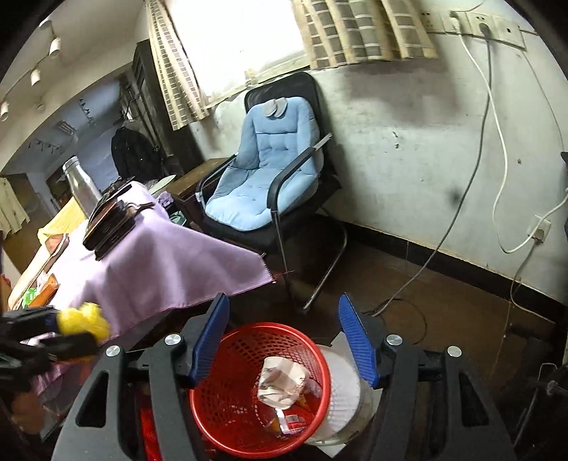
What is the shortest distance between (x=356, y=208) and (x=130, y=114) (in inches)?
154.93

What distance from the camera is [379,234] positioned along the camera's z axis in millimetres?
988

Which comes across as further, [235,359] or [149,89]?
[149,89]

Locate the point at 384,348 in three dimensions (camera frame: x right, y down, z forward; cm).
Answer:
(3.9, 4.2, 7.2)

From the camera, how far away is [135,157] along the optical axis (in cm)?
206.3

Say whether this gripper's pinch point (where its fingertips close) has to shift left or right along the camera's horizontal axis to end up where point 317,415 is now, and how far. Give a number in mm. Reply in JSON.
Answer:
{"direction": "right", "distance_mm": 36}

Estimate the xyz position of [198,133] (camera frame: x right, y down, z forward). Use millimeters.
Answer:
(-763, -953, 1653)

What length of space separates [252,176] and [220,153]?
0.790 meters

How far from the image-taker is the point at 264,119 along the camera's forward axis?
0.846 metres

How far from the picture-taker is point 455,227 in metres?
0.645

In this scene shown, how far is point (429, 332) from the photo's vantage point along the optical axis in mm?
666

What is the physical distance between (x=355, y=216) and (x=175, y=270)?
0.936 metres

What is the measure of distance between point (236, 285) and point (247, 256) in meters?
0.053

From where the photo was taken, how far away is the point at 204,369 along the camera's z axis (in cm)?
6.8

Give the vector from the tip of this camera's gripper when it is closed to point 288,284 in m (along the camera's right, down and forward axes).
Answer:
(0.011, 0.126, 0.680)

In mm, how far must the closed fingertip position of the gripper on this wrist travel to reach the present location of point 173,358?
78

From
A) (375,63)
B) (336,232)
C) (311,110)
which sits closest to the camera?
(375,63)

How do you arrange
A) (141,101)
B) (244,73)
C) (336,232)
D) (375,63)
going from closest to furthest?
(375,63) → (244,73) → (336,232) → (141,101)

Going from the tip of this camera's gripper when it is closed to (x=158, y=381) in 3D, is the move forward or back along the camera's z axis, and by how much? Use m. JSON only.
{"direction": "back", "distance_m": 0.080}

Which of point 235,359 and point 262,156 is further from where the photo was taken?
point 262,156

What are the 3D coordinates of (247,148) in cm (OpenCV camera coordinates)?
(-18.4, -45.1, 98.6)

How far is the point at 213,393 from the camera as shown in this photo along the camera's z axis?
0.913 ft

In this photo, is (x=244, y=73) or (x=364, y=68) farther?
(x=244, y=73)

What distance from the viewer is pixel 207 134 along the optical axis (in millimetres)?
1564

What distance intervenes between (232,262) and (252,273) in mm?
39

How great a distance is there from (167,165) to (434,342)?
276.1 cm

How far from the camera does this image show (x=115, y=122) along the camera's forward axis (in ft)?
10.826
